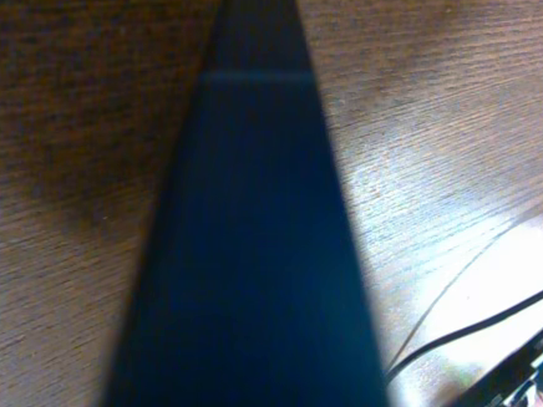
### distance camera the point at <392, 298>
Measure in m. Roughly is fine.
Estimated at 0.18 meters.

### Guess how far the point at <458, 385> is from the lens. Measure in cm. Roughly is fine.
41 centimeters.

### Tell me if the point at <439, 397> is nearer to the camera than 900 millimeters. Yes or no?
Yes.

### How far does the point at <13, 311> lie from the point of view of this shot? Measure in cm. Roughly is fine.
Somewhere near 8 centimeters.

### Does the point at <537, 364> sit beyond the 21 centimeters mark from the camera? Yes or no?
Yes.

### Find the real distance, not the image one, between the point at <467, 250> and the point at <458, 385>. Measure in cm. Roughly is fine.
About 27 centimeters apart.

